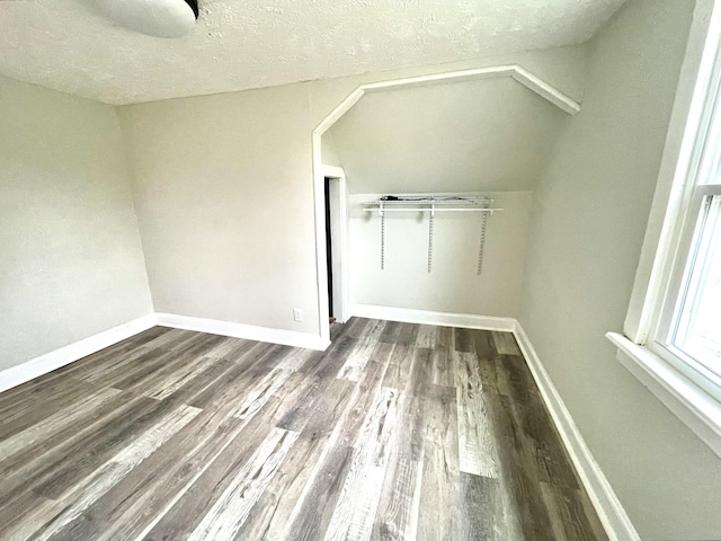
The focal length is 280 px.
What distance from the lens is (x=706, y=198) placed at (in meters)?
0.96

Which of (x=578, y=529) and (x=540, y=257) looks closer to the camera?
(x=578, y=529)

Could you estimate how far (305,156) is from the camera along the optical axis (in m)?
2.40

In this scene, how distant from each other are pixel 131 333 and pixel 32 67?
2.38 m

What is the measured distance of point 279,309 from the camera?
2836 millimetres

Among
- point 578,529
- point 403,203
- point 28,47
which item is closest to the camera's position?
point 578,529

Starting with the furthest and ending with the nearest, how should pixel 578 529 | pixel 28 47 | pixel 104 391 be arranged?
pixel 104 391 → pixel 28 47 → pixel 578 529

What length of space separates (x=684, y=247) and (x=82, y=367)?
4.02 metres

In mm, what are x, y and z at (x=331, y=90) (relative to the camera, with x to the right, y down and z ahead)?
(-224, -1401, 2211)

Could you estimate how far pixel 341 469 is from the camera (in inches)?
60.1

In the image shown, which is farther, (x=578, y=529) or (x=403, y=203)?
(x=403, y=203)

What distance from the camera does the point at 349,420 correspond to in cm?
187

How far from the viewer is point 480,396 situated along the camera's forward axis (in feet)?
6.89

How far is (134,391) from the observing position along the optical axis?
218 cm

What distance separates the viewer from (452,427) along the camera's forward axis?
5.93ft

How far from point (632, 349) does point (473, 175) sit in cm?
207

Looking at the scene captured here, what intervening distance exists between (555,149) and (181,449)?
328 cm

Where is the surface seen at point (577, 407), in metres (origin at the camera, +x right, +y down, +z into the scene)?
(1.22, 0.77, 1.60)

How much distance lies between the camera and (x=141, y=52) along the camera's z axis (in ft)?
5.83

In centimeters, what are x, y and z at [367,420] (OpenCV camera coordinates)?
(5, 99, 187)

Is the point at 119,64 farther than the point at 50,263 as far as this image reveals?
No

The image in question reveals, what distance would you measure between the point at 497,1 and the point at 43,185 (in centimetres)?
346

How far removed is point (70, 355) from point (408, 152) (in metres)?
3.62
